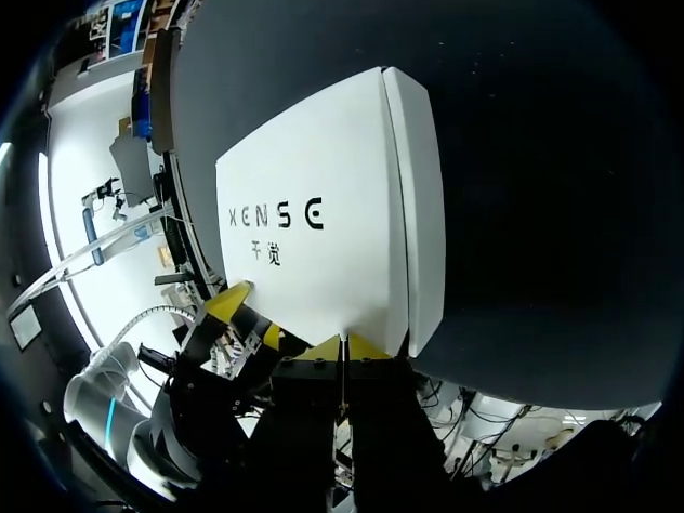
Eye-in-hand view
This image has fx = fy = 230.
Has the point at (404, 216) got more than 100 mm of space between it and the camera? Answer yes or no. no
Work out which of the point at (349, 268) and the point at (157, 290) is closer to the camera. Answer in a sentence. Of the point at (349, 268) and the point at (157, 290), nearest the camera position is the point at (349, 268).
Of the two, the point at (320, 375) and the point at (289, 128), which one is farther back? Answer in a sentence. As for the point at (320, 375) and the point at (289, 128), the farther away is the point at (289, 128).
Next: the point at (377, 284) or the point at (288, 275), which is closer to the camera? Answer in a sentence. Of the two, the point at (377, 284) and the point at (288, 275), the one nearest the camera is the point at (377, 284).
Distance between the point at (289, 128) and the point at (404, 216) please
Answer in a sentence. Going straight from the point at (289, 128) to the point at (404, 216) covers 73 mm.
